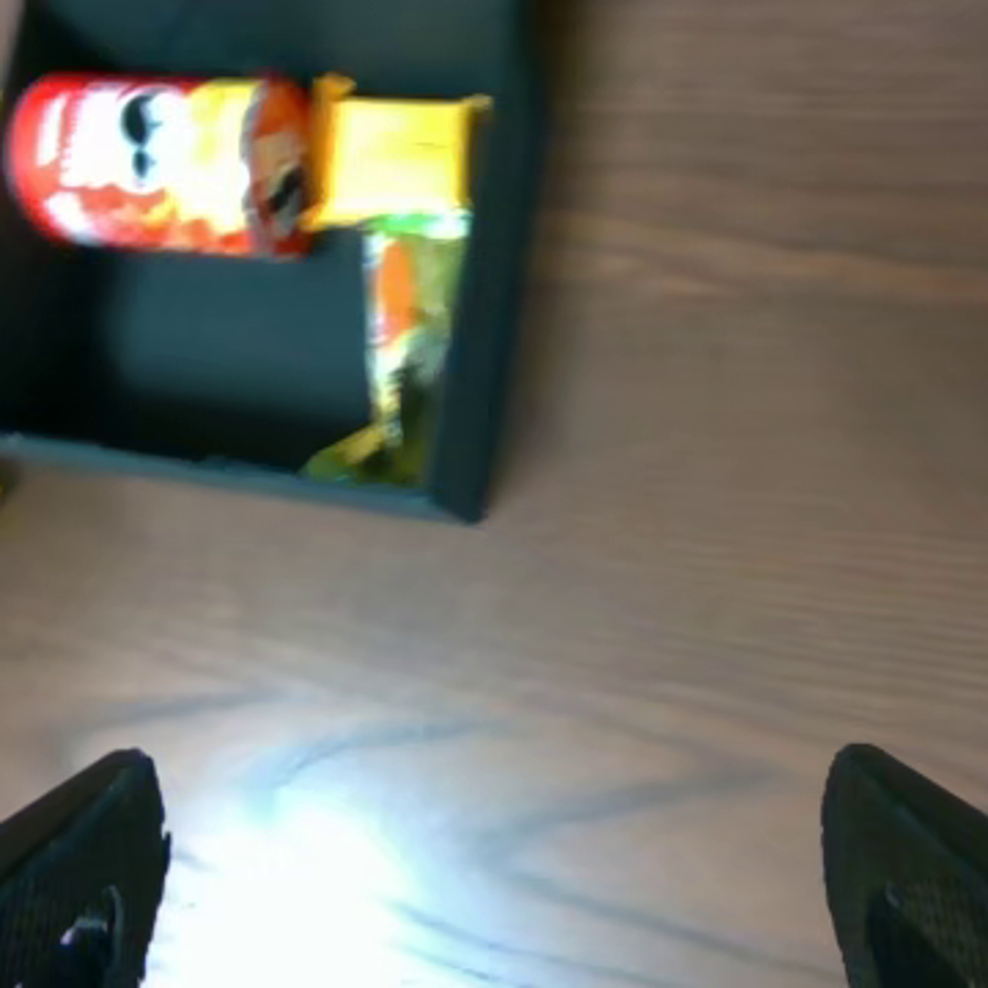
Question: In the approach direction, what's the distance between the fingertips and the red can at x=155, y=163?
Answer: approximately 277 mm

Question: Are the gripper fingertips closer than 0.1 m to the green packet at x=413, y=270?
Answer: no

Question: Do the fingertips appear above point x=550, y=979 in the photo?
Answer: yes

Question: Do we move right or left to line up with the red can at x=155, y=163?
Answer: left

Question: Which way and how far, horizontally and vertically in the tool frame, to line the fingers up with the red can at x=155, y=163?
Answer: 123 mm to the left, then 45 mm up

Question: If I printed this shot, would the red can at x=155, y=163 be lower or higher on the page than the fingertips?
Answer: higher

